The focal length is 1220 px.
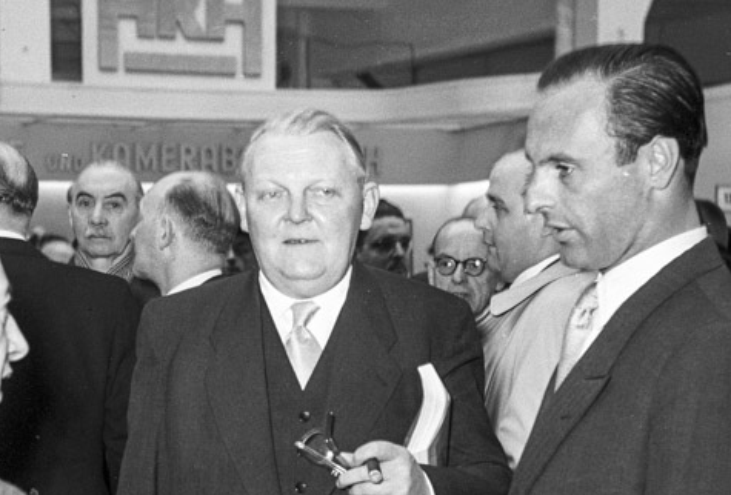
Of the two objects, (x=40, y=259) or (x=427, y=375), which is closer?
(x=427, y=375)

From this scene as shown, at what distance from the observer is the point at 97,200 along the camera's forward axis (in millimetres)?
4786

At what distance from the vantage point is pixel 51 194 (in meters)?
12.7

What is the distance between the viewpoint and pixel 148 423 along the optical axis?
2298 mm

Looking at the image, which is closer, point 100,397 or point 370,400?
point 370,400

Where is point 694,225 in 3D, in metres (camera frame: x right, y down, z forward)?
(0.52, -0.03, 1.97)

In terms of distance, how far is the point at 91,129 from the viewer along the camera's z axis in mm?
12560

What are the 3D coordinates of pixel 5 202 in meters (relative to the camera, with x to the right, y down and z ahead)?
(-0.99, -0.13, 3.29)

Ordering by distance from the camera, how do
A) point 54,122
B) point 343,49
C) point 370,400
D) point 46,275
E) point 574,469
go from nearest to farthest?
point 574,469, point 370,400, point 46,275, point 54,122, point 343,49

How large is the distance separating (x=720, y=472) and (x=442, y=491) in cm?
56

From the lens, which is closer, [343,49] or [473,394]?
[473,394]

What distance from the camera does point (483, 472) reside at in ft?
7.34

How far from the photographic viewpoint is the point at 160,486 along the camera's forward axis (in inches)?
89.9

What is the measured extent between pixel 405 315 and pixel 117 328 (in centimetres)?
112

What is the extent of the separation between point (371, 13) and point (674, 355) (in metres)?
17.8

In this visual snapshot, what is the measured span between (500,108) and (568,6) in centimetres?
218

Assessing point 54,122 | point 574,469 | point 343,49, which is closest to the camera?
point 574,469

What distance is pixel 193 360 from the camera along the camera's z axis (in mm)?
2325

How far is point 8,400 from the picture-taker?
289cm

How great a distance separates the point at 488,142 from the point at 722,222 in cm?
936

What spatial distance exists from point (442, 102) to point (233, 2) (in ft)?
8.87

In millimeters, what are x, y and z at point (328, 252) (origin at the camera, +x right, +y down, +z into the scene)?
(-71, 10, 2316)

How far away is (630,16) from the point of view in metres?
14.4
